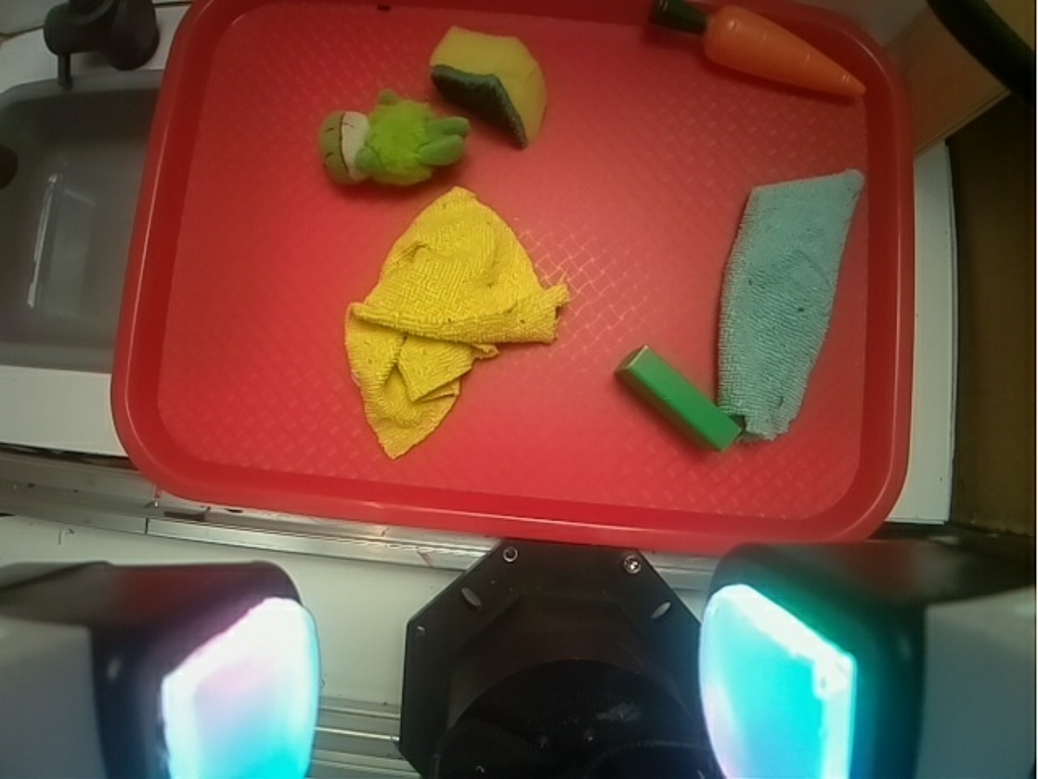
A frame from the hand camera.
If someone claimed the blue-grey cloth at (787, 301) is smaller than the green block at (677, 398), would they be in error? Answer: Yes
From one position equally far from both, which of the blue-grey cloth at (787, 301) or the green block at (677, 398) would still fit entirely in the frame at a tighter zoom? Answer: The green block
